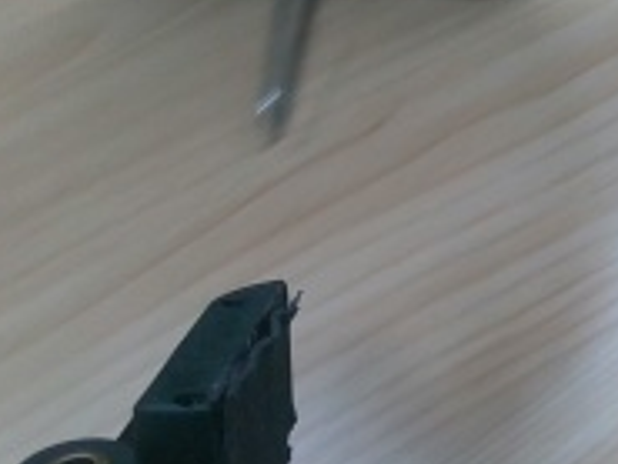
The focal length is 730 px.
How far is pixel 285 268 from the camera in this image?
6.56 inches

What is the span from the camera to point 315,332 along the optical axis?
0.154 m

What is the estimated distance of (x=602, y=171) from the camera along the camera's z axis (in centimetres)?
17.0

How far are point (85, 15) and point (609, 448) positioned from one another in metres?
0.205

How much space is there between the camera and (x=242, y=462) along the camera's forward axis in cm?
6.7

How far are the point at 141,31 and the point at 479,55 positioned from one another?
0.340ft

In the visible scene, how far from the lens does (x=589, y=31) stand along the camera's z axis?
20.4cm

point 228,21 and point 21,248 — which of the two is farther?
point 228,21

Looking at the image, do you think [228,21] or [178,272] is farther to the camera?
[228,21]

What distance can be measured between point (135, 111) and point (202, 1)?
52 mm

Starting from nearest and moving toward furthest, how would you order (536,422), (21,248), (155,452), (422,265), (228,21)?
(155,452), (536,422), (422,265), (21,248), (228,21)

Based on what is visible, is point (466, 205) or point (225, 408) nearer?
point (225, 408)

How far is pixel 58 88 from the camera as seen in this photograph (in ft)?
0.734

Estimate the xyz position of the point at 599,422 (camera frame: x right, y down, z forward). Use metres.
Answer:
(0.055, 0.036, 0.130)

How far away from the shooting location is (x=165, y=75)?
220 mm

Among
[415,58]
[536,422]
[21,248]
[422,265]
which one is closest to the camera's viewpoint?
[536,422]

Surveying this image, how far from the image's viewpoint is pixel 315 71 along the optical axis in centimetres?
21.1

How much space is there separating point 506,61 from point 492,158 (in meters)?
0.038

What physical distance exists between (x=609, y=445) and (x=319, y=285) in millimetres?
70

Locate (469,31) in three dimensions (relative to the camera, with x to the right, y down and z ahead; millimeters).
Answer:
(47, -58, 212)

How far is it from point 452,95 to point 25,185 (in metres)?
0.114

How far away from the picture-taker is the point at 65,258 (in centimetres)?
18.0

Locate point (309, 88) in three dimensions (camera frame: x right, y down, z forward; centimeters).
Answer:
(0.1, -3.9, 20.6)
